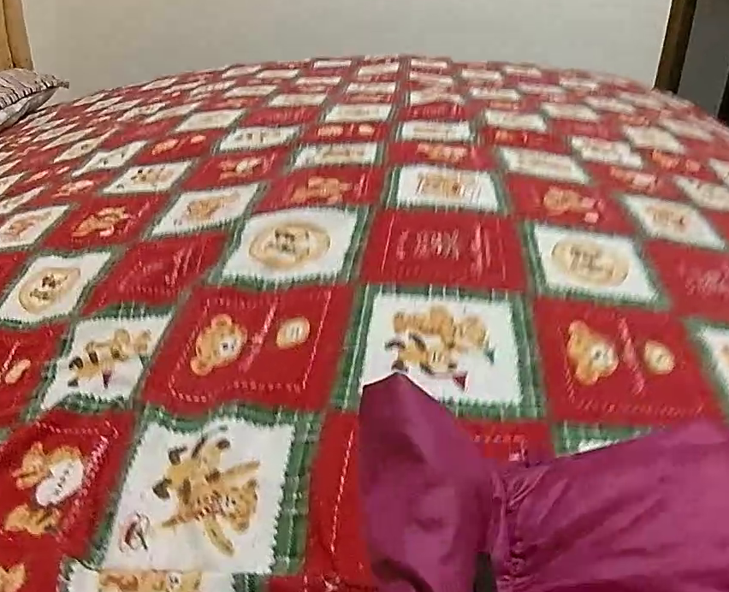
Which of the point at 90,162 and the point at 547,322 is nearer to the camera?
the point at 547,322

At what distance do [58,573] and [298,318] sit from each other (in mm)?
174

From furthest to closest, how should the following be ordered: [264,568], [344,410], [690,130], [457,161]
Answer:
1. [690,130]
2. [457,161]
3. [344,410]
4. [264,568]

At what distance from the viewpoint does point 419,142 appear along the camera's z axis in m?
0.52

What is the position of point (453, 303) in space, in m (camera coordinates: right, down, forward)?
(0.048, 0.004, 0.287)

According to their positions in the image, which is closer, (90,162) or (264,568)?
(264,568)

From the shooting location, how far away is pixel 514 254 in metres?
0.33

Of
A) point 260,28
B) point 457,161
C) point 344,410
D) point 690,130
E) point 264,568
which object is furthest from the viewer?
point 260,28

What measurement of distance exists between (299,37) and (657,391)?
68.34 inches

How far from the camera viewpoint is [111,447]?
8.43 inches

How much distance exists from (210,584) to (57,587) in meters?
0.07

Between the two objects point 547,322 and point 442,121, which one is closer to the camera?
point 547,322

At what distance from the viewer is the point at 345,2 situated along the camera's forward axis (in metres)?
1.58

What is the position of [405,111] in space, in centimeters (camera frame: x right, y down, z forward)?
(4.3, -23.1, 62.4)

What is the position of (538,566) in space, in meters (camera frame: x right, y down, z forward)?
(0.047, 0.073, 0.123)

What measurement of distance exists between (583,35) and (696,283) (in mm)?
1719

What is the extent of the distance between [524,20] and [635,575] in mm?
1899

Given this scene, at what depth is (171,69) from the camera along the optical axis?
5.383 ft

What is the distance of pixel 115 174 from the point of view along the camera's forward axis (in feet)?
1.72

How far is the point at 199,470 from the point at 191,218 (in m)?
0.25

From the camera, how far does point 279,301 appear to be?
0.29 m

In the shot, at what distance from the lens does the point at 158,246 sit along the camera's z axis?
1.203 ft

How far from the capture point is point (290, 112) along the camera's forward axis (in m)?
0.65
